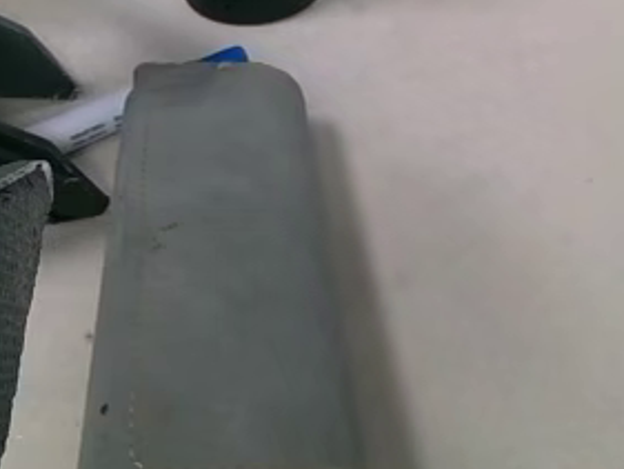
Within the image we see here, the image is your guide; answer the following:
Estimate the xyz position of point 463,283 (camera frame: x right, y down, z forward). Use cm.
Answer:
(4.1, 1.3, 24.5)

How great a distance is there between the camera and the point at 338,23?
34.8cm

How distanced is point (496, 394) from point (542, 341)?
0.021 m

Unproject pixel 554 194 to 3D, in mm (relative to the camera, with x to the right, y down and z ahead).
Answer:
(72, -12, 268)

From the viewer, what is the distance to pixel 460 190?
27.2 cm

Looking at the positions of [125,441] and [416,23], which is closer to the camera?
[125,441]

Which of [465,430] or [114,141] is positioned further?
[114,141]

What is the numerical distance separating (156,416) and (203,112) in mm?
100

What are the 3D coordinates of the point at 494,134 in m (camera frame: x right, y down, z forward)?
(0.060, -0.033, 0.290)

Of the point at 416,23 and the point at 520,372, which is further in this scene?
the point at 416,23

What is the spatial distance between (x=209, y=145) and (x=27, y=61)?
0.342 feet

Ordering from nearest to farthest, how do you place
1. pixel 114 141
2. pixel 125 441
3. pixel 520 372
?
pixel 125 441 → pixel 520 372 → pixel 114 141

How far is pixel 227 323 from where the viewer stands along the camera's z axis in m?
0.196

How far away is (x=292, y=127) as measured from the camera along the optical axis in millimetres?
249

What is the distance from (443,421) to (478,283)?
45 millimetres

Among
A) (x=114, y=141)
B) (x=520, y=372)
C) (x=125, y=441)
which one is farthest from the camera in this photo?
(x=114, y=141)

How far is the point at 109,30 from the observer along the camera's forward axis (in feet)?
1.160

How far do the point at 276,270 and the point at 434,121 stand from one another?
11.3cm

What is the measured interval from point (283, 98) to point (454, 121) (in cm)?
6.9

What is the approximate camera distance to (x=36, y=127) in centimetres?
28.7

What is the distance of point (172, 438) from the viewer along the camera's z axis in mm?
177

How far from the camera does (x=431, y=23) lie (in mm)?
344

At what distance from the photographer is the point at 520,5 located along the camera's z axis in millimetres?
350
